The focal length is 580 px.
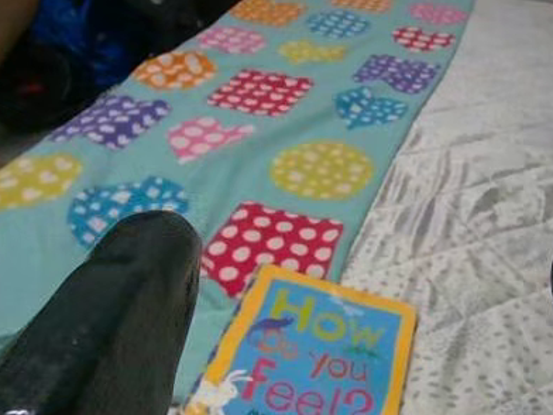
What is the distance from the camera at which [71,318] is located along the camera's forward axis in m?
0.069

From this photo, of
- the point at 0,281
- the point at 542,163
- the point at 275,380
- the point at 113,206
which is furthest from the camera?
the point at 542,163

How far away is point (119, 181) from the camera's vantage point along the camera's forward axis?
756 millimetres

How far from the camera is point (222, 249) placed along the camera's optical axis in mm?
653

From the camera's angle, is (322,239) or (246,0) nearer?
(322,239)

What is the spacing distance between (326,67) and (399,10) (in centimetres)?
37.5

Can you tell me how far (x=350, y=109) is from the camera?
918 millimetres

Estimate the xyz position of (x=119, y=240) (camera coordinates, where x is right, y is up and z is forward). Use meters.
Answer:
(-0.023, -0.005, 0.089)

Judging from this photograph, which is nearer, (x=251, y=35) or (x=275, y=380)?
(x=275, y=380)

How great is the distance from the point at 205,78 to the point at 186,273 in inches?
36.84

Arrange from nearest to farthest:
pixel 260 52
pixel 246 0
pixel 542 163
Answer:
pixel 542 163
pixel 260 52
pixel 246 0

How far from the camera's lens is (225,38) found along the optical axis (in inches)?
44.30

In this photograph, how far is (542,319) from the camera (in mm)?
568

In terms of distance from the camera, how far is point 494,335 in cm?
55.6

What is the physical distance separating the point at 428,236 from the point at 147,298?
633 millimetres

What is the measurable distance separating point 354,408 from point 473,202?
1.176ft

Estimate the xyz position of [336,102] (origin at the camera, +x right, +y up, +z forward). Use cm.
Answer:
(9.9, 17.1, 93.2)

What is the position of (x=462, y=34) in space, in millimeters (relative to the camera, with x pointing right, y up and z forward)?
(402, 376, 1209)

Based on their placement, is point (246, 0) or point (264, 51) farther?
point (246, 0)

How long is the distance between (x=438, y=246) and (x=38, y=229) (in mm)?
456

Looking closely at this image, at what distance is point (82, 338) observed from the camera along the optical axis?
66mm

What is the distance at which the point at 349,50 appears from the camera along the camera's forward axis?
1.109m

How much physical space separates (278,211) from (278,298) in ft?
0.498
